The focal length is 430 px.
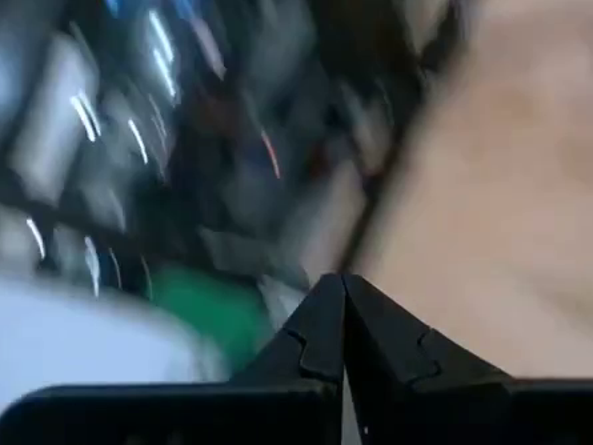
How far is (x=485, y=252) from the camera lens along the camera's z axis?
37.3 cm

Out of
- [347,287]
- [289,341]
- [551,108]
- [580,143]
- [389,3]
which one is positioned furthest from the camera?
[389,3]

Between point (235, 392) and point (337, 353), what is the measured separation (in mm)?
33

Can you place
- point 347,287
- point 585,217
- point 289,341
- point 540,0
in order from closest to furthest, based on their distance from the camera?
1. point 289,341
2. point 347,287
3. point 585,217
4. point 540,0

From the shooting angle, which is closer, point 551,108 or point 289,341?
point 289,341

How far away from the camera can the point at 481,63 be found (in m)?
0.480

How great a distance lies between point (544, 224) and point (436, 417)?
0.328m

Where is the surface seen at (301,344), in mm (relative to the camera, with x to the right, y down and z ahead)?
(1, 19, 68)

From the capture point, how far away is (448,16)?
570 millimetres

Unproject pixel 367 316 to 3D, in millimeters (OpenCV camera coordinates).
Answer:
(13, 18, 81)

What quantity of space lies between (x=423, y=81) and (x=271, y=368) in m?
0.582

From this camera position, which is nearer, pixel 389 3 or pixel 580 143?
pixel 580 143

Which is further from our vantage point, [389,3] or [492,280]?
[389,3]

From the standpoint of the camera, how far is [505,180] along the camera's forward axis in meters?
0.380

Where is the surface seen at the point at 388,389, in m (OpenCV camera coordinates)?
(0.014, 0.026, 0.067)

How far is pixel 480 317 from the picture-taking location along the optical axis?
352 millimetres

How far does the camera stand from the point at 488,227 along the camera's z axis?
381 mm

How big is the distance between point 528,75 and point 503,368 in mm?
272

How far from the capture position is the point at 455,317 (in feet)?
1.245

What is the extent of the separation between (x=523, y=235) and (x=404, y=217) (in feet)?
0.597

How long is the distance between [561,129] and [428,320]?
0.666ft

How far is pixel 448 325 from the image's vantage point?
382 mm

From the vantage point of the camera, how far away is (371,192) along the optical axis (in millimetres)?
587
